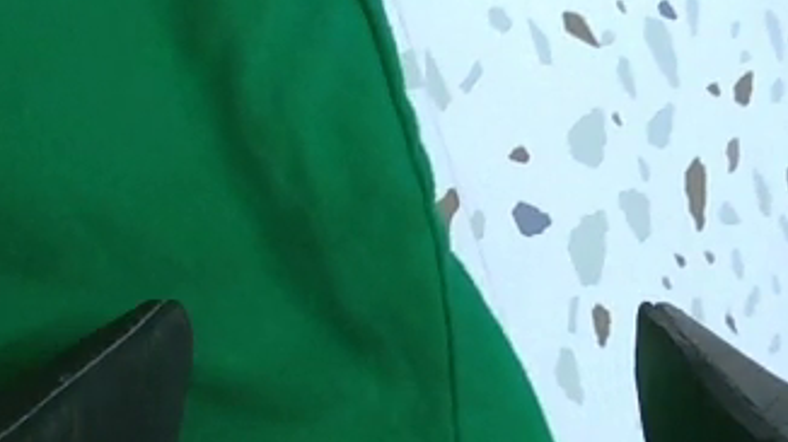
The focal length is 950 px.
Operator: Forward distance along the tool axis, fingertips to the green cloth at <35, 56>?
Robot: 3.2 centimeters
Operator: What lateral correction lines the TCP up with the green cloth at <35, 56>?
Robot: left: 5.9 centimeters
